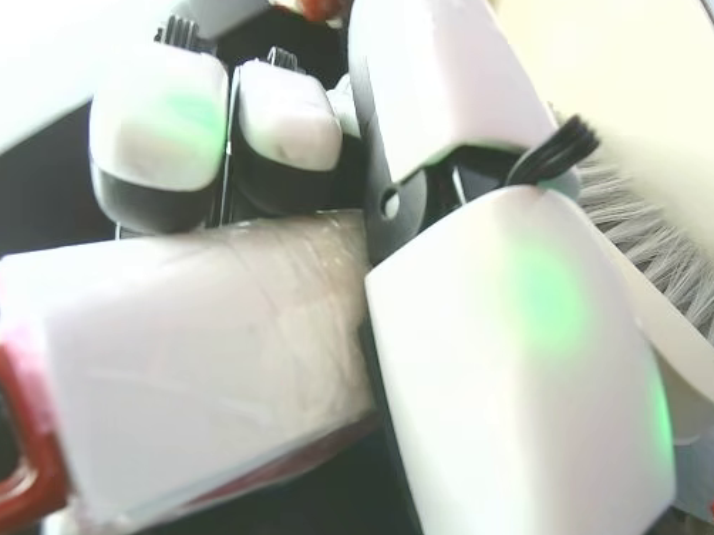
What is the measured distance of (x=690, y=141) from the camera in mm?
163

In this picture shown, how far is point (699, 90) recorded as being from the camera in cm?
15.0

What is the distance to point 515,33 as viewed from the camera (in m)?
0.222

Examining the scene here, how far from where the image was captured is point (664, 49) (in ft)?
0.511

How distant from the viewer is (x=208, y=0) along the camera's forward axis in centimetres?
35.6

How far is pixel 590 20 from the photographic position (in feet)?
0.589
